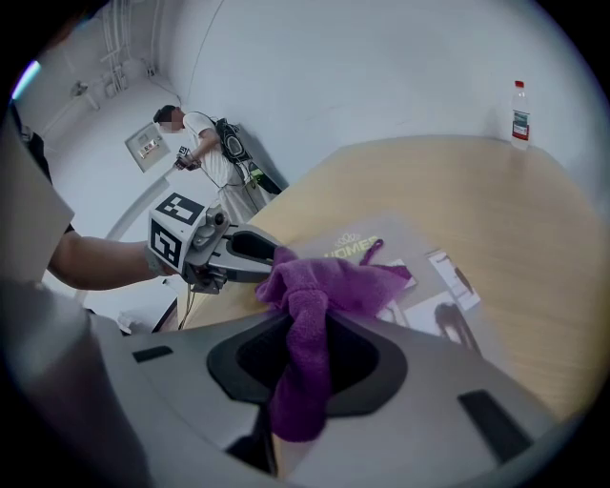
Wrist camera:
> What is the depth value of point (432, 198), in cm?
The depth is 20.7 cm.
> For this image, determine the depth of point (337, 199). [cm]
Its depth is about 33.4 cm.
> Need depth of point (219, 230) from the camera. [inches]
Approximately 7.5 in.
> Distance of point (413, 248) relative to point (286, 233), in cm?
They're about 25.3 cm apart.
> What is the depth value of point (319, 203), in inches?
Its depth is about 14.1 in.
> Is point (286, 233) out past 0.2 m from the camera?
Yep.
